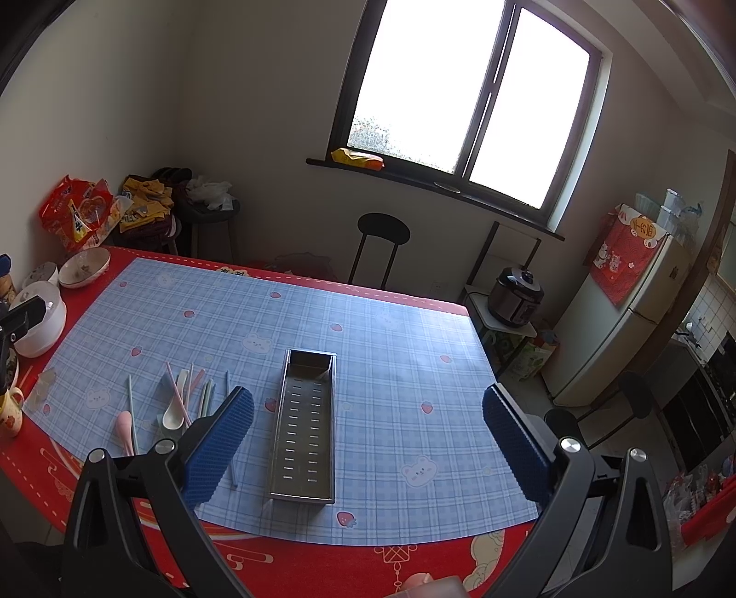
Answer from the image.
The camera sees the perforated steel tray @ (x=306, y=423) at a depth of 45 centimeters.
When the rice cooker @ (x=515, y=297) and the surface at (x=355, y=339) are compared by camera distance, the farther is the rice cooker @ (x=515, y=297).
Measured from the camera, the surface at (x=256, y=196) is 130 centimeters away.
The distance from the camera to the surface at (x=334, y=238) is 147 centimeters.
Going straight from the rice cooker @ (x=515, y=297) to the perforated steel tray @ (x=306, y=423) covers 124 centimeters.
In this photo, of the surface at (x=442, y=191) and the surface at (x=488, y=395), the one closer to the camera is the surface at (x=488, y=395).
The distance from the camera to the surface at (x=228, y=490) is 32 centimeters.
